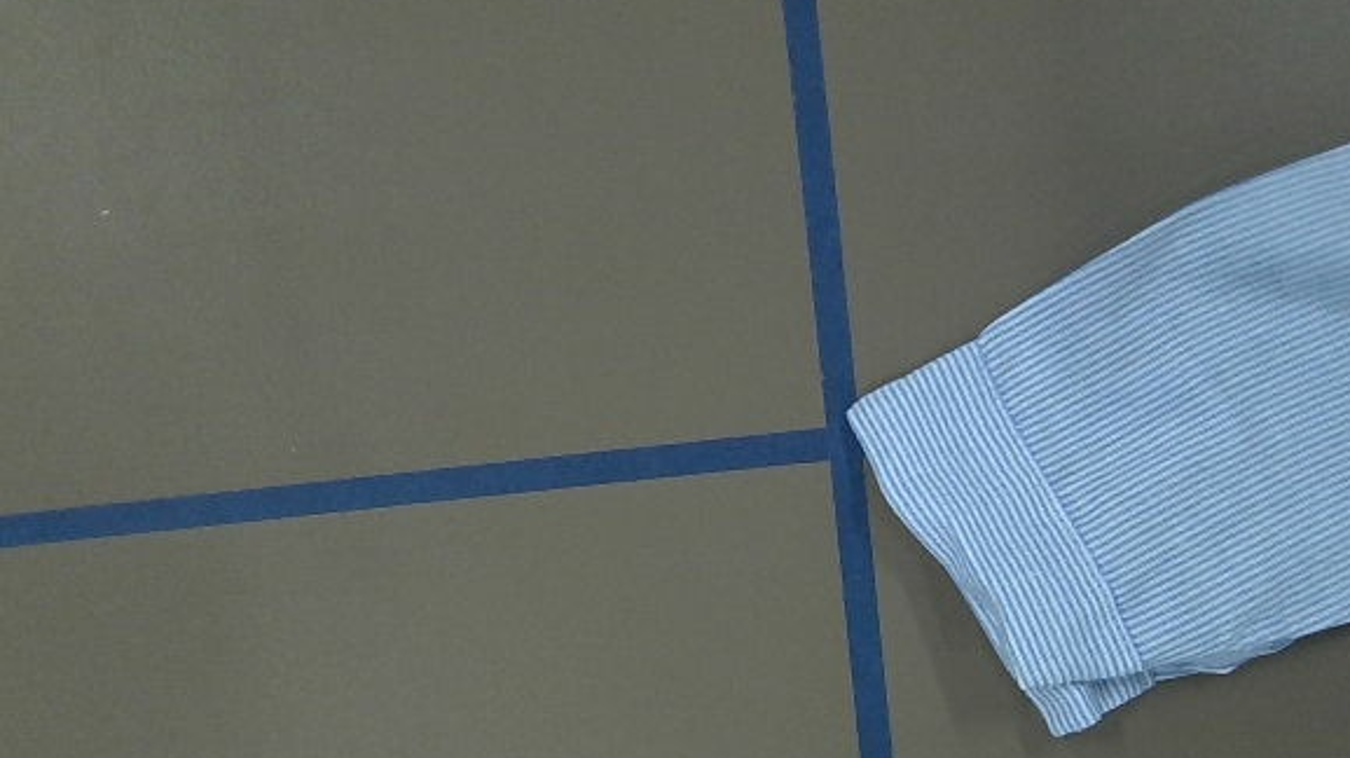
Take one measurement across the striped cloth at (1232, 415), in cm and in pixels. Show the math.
True span: about 12.5 cm
Edge pixels: (1161, 223), (1311, 629)
Span in the image = sqrt((1311 - 1161)^2 + (629 - 223)^2) = 433 px
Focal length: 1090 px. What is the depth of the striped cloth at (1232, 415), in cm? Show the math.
Depth = focal length * true span / span in the image = 1090 * 12.5 / 433 = 31.5 cm
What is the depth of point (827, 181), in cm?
32.3
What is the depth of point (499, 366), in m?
0.33
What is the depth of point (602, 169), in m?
0.33
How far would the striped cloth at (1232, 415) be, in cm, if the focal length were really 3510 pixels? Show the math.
Depth = focal length * true span / span in the image = 3510 * 12.5 / 433 = 101.3 cm
